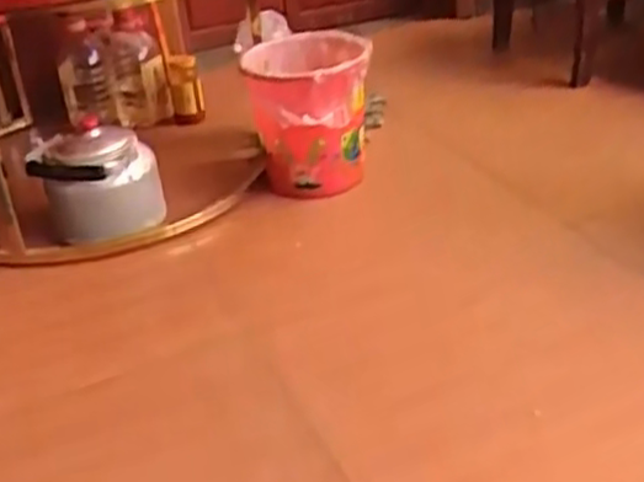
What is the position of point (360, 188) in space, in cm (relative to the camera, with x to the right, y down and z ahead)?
(7.1, -9.7, 159.2)

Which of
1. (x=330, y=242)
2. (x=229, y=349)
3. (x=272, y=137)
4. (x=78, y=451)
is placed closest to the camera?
(x=78, y=451)

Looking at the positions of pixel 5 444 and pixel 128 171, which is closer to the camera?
pixel 5 444

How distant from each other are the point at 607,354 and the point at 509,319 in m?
0.144

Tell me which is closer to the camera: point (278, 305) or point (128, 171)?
point (278, 305)

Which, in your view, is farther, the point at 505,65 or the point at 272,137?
the point at 505,65

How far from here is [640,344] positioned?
1.127m

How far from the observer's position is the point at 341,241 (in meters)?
1.380

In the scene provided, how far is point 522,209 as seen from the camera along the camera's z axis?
1.378 m

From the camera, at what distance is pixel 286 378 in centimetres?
117.0

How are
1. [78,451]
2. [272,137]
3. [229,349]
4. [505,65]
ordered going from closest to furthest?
[78,451] → [229,349] → [272,137] → [505,65]

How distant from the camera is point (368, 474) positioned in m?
1.045

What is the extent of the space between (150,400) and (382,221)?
465mm

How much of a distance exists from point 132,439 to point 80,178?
0.546 metres

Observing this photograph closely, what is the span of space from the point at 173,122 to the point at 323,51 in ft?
1.910

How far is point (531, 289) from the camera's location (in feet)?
4.107

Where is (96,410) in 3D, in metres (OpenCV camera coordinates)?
(-0.309, 0.233, 1.164)

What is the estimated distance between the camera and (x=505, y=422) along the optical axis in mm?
1070

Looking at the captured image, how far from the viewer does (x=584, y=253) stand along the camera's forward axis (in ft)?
4.236

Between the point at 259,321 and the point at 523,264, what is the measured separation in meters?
0.404

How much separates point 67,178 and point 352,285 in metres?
0.546

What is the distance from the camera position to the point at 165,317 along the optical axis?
1333mm

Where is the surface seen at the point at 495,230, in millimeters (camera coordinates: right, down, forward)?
(271, -16, 1352)
